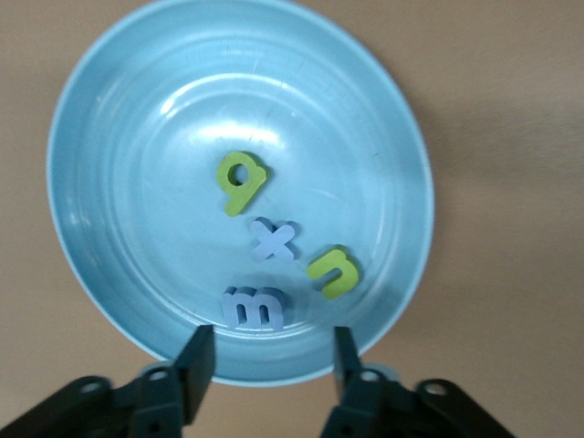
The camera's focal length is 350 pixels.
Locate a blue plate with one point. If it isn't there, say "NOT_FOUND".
119,182
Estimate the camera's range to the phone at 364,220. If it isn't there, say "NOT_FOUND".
NOT_FOUND
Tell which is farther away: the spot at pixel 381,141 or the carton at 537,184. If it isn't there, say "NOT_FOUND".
NOT_FOUND
